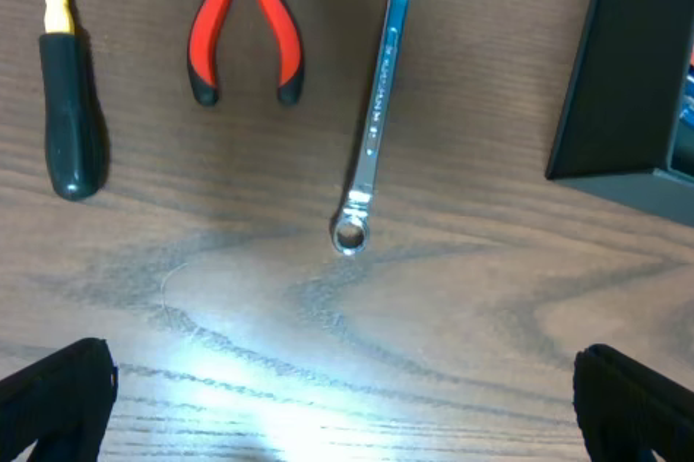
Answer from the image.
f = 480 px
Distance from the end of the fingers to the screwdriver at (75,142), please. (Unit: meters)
0.176 meters, roughly.
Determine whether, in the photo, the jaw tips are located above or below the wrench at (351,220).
In the photo, the jaw tips are below the wrench at (351,220).
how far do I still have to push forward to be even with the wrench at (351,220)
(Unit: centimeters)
Roughly 13.8 centimeters ahead of the tips.
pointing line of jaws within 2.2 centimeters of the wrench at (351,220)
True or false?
False.
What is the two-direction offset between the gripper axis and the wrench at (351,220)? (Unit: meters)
It's 0.003 meters right and 0.041 meters down in the gripper's frame.
